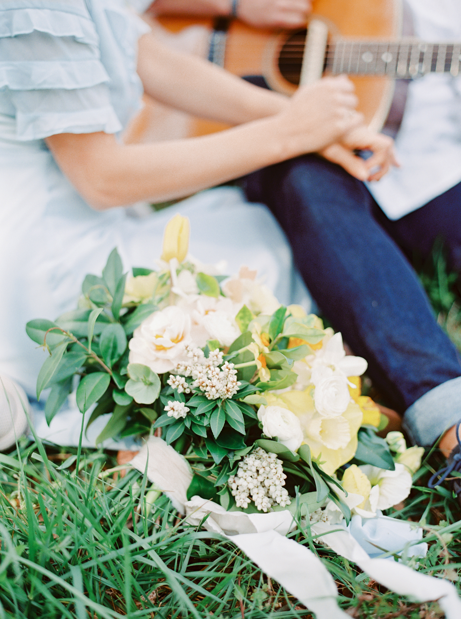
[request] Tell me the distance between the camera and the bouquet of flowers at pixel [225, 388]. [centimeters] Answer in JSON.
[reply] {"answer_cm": 46.0}
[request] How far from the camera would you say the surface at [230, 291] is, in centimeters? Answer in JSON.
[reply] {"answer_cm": 55.9}
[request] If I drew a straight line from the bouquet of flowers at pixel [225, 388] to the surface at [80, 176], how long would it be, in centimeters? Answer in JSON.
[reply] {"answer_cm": 32.7}
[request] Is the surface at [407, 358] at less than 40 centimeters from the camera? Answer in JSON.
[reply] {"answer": false}
